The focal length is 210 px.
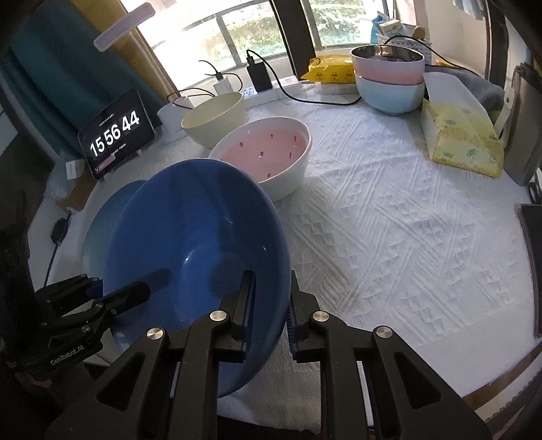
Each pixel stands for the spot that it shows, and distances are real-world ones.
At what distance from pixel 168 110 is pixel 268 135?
1.059ft

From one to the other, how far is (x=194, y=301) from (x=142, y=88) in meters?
0.537

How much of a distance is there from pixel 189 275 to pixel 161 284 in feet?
0.097

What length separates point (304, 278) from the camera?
0.589 ft

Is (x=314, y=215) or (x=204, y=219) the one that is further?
(x=314, y=215)

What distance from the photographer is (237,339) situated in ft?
0.225

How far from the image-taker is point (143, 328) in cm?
13.6

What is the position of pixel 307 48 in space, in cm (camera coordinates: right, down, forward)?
(10.4, -45.4, 40.1)

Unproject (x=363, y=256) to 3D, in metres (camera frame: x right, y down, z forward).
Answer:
(0.085, 0.031, 0.172)

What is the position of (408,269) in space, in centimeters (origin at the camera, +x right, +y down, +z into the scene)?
(12.3, 4.2, 14.9)

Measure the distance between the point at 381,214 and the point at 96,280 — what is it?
0.287 meters

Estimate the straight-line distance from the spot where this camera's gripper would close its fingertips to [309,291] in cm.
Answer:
6.0

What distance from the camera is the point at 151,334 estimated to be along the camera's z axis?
2.46 inches

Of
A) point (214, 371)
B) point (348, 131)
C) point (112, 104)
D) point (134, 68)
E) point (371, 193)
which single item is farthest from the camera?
point (112, 104)

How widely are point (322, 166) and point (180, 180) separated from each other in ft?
0.549

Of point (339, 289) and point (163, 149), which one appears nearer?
point (339, 289)

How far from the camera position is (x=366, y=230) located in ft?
0.602

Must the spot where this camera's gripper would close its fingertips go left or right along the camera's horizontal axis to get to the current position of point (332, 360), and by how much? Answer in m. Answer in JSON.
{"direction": "right", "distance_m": 0.019}

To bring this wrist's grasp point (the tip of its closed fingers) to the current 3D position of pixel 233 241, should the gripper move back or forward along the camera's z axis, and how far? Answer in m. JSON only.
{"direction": "forward", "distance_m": 0.049}

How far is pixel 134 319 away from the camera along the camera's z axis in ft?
0.454

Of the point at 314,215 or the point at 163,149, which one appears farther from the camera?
the point at 163,149

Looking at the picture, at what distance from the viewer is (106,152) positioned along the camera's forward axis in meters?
0.436

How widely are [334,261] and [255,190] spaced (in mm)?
103

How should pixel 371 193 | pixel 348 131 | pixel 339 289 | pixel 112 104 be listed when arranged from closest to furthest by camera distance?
pixel 339 289
pixel 371 193
pixel 348 131
pixel 112 104

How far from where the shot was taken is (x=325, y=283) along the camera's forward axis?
0.171 metres

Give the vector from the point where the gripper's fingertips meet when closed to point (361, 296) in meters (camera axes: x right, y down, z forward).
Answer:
(0.077, 0.026, 0.024)

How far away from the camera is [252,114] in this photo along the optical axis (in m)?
0.382
